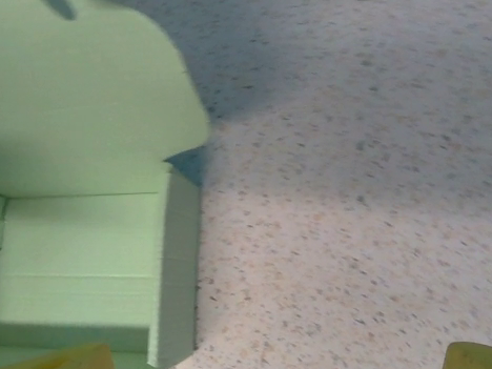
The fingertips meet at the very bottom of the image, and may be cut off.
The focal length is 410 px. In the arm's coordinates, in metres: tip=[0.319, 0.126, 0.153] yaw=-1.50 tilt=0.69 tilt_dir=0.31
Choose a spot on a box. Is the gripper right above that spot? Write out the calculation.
Box: pixel (81, 259)
Where the gripper would land: (325, 322)
Gap right in the image ≈ -0.158 m
Gap up in the image ≈ 0.039 m
Image right, in the arm's axes = (cos(yaw), sin(yaw)) = (cos(-1.50), sin(-1.50)) = (0.071, -0.997)
Image up, in the arm's axes = (-sin(yaw), cos(yaw)) = (0.997, 0.071)
Move = gap right × image right + gap up × image up = -0.158 × (0.071, -0.997) + 0.039 × (0.997, 0.071) = (0.028, 0.160) m
Goal = tip + move = (0.319, 0.126) + (0.028, 0.160) = (0.347, 0.286) m
Length of the move = √(0.028² + 0.160²) = 0.162 m
Lined up (within 0.02 m)? 0.162 ≥ 0.02, so no
